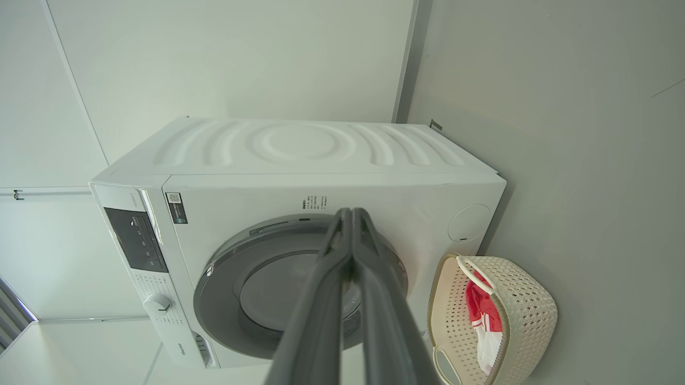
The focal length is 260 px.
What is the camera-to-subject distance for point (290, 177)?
0.835 feet

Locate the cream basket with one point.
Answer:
[525, 315]

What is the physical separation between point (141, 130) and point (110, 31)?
19.0 centimetres

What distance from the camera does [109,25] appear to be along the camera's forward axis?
489 millimetres

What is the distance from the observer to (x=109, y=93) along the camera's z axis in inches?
21.16

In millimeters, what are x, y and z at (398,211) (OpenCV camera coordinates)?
(59, -3, 271)

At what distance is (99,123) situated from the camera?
1.812 ft

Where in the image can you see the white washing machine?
(310,155)

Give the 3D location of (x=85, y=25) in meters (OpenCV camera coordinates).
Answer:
(-0.500, -0.369, 0.487)

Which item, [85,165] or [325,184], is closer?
[325,184]

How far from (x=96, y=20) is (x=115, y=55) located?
7.0 centimetres

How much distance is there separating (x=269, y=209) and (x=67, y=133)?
62.0 centimetres

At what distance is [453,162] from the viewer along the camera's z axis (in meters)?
0.318

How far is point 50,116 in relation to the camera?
532 millimetres

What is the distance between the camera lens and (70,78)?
0.524 meters

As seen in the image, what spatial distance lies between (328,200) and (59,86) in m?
0.688

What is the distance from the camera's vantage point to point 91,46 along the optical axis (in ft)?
1.650

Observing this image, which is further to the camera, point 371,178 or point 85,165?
point 85,165
